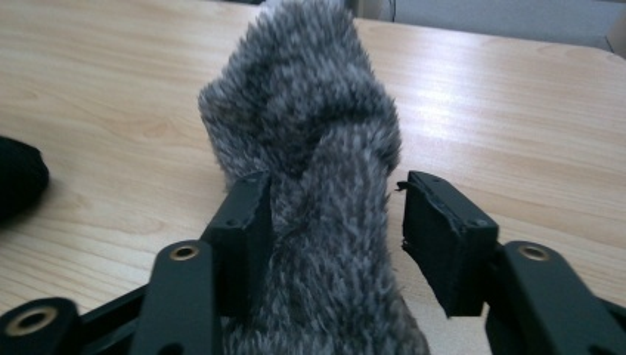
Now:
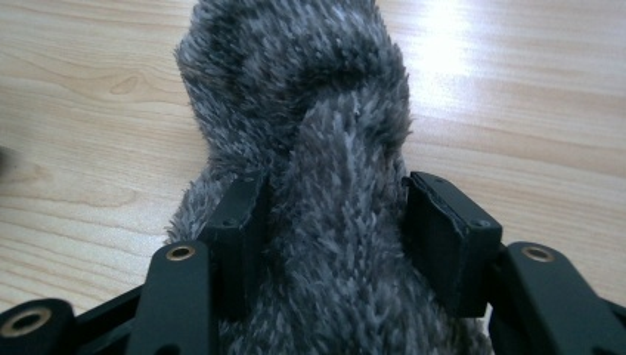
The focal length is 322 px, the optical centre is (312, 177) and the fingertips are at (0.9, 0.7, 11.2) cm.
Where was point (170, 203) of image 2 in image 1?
[192, 233]
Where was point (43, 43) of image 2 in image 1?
[88, 89]
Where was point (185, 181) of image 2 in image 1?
[205, 216]
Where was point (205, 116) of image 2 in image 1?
[225, 149]
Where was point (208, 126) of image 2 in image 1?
[228, 158]
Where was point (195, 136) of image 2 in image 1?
[215, 178]
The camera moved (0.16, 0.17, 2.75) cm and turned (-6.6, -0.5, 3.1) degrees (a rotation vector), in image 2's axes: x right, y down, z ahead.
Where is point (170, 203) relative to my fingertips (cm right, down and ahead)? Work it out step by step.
Match in image 1: (192, 233)
Lens distortion: small
Without the rotation = (192, 233) rotated by (6.6, 0.5, -3.1) degrees = (199, 201)
Disparity in x = 199 - 170 = 29 px
Pixels from centre = 199 - 312 = -113 px
Depth = (focal length * move right - pixels from centre * move ahead) / disparity = (322 * 0.16 - (-113) * 2.75) / 29 = (51.52 - (-310.75)) / 29 = 362.27 / 29 = 12.5 cm
Right of the camera = (x - centre x) * depth / focal length = (170 - 312) * 12.5 / 322 = -5.5 cm
Down from the camera = (y - centre y) * depth / focal length = (203 - 177) * 12.5 / 322 = 1.0 cm
Offset = (right, down, depth) - fingertips = (-5.5, 1.0, 12.5) - (0.9, 0.7, 11.2) = (-6.4, 0.3, 1.3) cm
If I closed now, would that point be between the fingertips? no
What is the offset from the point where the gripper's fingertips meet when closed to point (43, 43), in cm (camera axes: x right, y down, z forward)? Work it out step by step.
Match in image 1: (88, 89)
Lens distortion: small
Without the rotation = (88, 89) rotated by (6.6, 0.5, -3.1) degrees = (78, 61)
Disparity in x = 78 - 43 = 35 px
Pixels from centre = 78 - 312 = -234 px
Depth = (focal length * move right - pixels from centre * move ahead) / disparity = (322 * 0.16 - (-234) * 2.75) / 35 = (51.52 - (-643.5)) / 35 = 695.02 / 35 = 19.9 cm
Right of the camera ≈ -16.8 cm
Down from the camera ≈ -8.3 cm
Offset = (right, down, depth) - fingertips = (-16.8, -8.3, 19.9) - (0.9, 0.7, 11.2) = (-17.7, -9.0, 8.7) cm
If I closed now, would that point be between the fingertips? no
